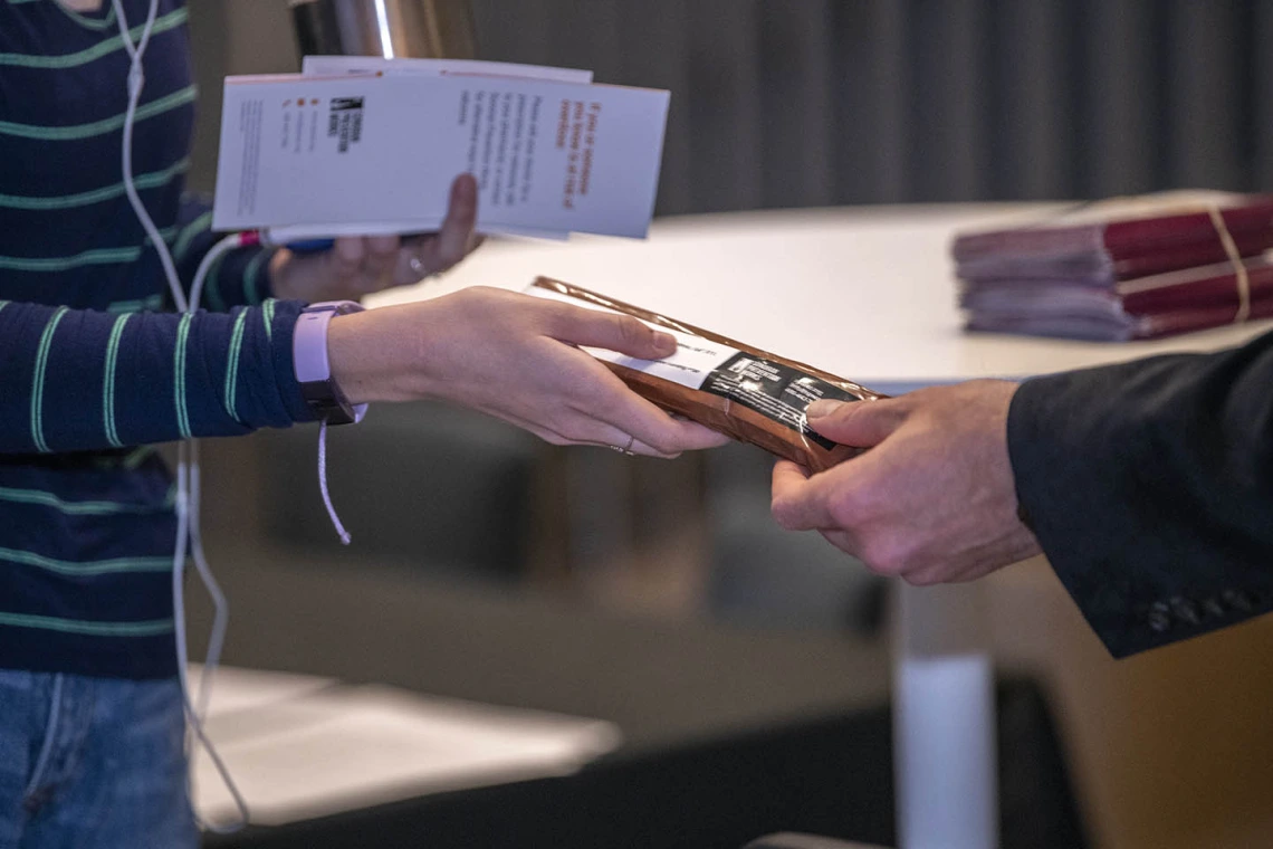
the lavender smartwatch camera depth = 81.4 cm.
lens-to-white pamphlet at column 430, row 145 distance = 93.6 cm.
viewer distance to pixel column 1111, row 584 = 79.3 cm.
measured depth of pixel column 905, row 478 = 79.7 cm.
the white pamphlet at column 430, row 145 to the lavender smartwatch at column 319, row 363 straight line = 16.7 cm.
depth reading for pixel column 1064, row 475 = 78.5 cm.
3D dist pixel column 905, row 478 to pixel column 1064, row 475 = 6.4 cm.
